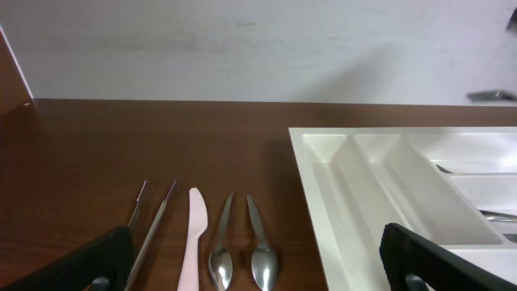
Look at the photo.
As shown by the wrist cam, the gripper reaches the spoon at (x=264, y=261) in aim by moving down.
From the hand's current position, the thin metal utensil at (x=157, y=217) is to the left.
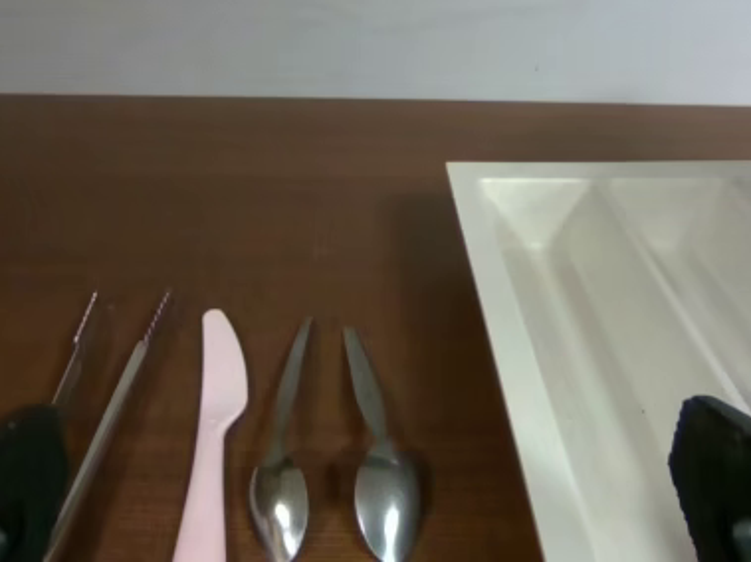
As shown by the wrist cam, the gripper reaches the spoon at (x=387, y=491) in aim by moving down.
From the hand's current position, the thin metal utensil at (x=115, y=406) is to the left.
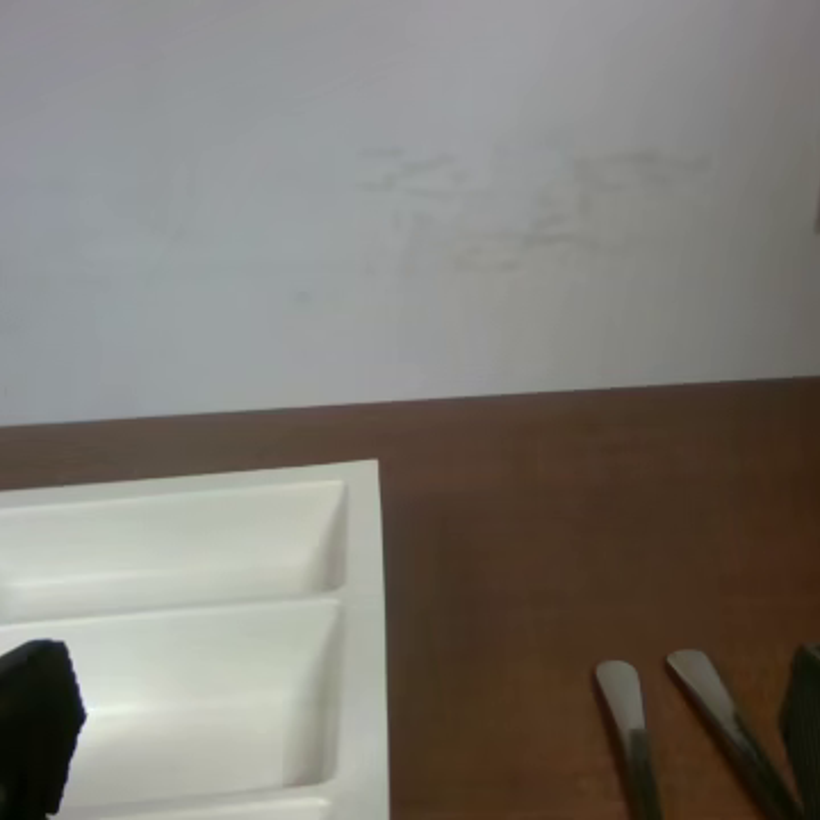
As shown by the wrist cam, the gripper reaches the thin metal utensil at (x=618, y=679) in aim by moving down.
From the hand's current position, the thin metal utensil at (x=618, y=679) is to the right.
